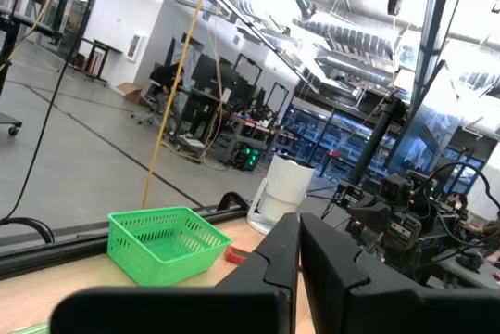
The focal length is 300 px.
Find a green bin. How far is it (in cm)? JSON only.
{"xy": [167, 245], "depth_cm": 47.4}
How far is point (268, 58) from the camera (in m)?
4.768
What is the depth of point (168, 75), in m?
4.397
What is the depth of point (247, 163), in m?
4.526
